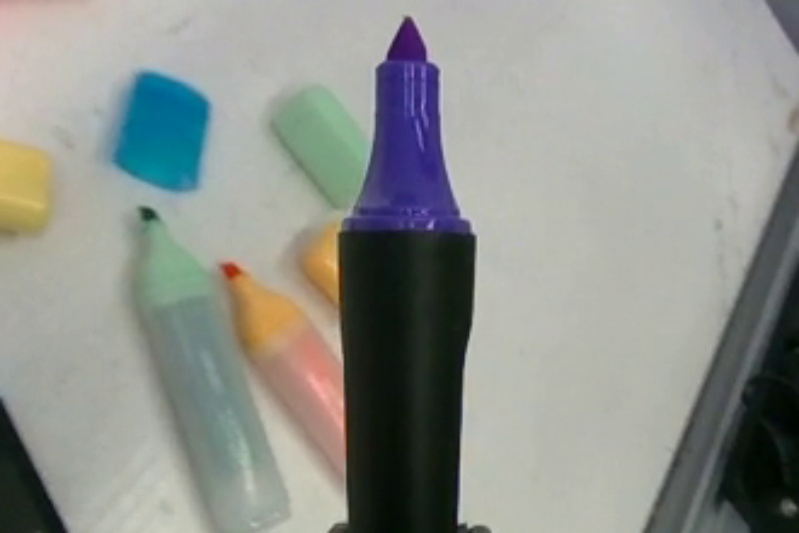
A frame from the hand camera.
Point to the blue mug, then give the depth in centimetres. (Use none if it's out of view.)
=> none
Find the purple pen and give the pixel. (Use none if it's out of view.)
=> 407,350
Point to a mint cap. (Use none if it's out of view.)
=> 323,144
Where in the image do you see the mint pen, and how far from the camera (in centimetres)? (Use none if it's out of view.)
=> 209,386, 27.9 centimetres
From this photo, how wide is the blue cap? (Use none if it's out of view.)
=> ~2.6 centimetres
